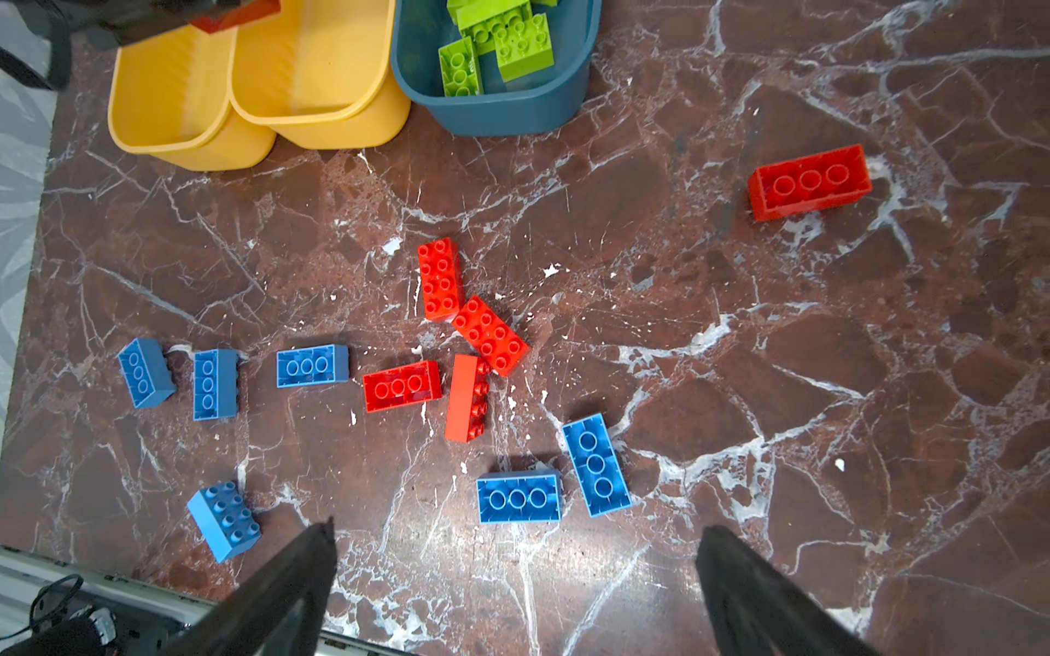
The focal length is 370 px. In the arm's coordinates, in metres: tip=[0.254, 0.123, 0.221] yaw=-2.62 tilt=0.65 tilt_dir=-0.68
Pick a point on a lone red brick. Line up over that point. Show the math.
Lone red brick: at (810, 182)
Going straight down, the gripper lands at: (576, 435)
Gap right in the picture ~ 0.169 m
Gap up in the picture ~ 0.169 m
Picture right, in the arm's axes = (cos(yaw), sin(yaw)) = (cos(-2.62), sin(-2.62)) = (-0.867, -0.498)
Picture up, in the arm's axes = (-sin(yaw), cos(yaw)) = (0.498, -0.867)
Move = gap right * picture right + gap up * picture up = 0.169 * (-0.867, -0.498) + 0.169 * (0.498, -0.867) = (-0.062, -0.231) m
Target = tip + move = (0.254, 0.123) + (-0.062, -0.231) = (0.192, -0.108) m
Distance to move = sqrt((-0.062)**2 + (-0.231)**2) = 0.239 m
Lined up before moving (within 0.02 m)? 0.239 >= 0.02, so no
